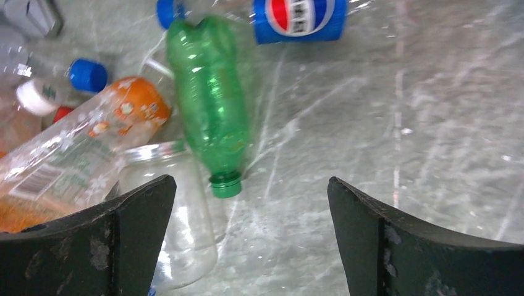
How far in the gripper's pointing direction does the green bottle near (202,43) lie beyond the fingertips?
=> About 4.6 in.
Along the gripper's pointing direction, how far is the fingertip plane from the green cap?
=> 2.0 in more.
Where does the green bottle sit laterally compared with the fingertips?
=> My estimate is 1.6 in to the left.
